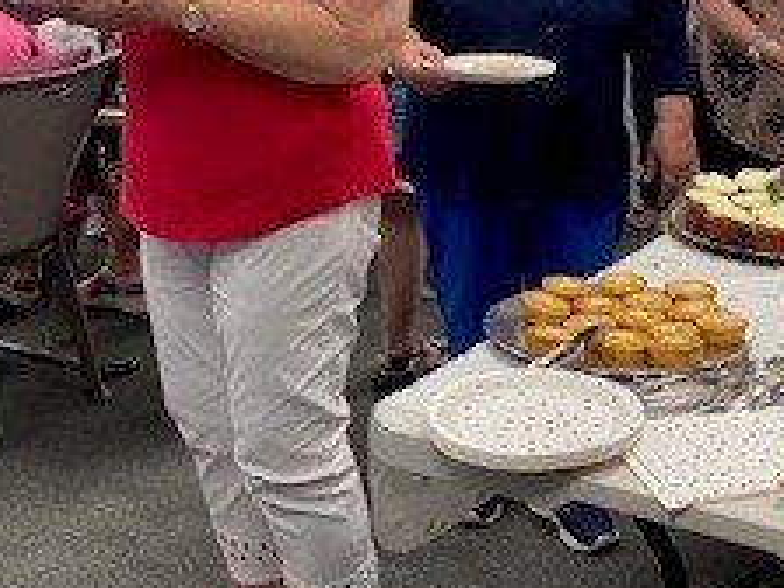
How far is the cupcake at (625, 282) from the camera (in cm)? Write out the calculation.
Endpoints: (592, 284), (650, 286)
Physical span ≈ 6.3 cm
Apparent span = √((650 - 592)² + (286 - 284)²) = 58 px
Focal length ≈ 1500 px
Distance from the camera = focal length · physical span / apparent span = 1500 · 6.3 / 58 = 162.9 cm
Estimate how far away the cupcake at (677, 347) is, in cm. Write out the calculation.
Endpoints: (650, 344), (704, 344)
Physical span ≈ 5.3 cm
Apparent span = 704 - 650 = 54 px
Distance from the camera = focal length · physical span / apparent span = 1500 · 5.3 / 54 = 147.2 cm
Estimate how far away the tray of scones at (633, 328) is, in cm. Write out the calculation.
Endpoints: (492, 309), (748, 345)
Physical span ≈ 26.1 cm
Apparent span = √((748 - 492)² + (345 - 309)²) = 259 px
Distance from the camera = focal length · physical span / apparent span = 1500 · 26.1 / 259 = 151.2 cm
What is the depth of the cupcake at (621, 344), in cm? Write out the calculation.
Endpoints: (586, 347), (648, 347)
Physical span ≈ 6.1 cm
Apparent span = 648 - 586 = 62 px
Distance from the camera = focal length · physical span / apparent span = 1500 · 6.1 / 62 = 147.6 cm
